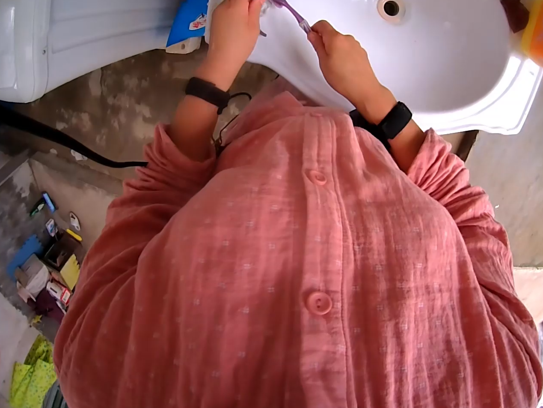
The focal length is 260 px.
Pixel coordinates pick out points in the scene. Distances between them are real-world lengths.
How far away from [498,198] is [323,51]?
1.506m

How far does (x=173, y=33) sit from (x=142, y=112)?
730 millimetres

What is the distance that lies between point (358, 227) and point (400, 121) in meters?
0.174

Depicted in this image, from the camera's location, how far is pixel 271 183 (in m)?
0.187

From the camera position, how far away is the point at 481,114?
33.6 cm

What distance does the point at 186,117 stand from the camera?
30.4 cm

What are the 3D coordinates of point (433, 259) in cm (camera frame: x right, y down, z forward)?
(11.0, 4.2, 15.6)

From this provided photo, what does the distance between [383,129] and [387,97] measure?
0.045 m

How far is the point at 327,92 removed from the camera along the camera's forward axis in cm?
37.9

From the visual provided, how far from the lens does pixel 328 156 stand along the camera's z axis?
213 millimetres

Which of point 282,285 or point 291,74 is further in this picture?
point 291,74

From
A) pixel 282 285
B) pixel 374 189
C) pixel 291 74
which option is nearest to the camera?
pixel 282 285

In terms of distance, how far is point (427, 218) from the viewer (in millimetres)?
170

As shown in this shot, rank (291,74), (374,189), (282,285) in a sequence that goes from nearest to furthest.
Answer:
1. (282,285)
2. (374,189)
3. (291,74)

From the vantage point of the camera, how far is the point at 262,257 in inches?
6.40

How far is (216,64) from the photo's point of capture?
11.11 inches

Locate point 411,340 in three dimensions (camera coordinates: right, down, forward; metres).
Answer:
(0.079, 0.086, 0.127)

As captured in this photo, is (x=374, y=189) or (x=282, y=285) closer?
(x=282, y=285)

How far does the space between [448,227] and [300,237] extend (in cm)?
11.8

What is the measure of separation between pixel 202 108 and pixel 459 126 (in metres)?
0.424

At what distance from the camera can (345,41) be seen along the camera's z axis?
0.266 m

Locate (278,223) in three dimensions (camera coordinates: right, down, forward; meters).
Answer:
(0.005, 0.013, 0.172)
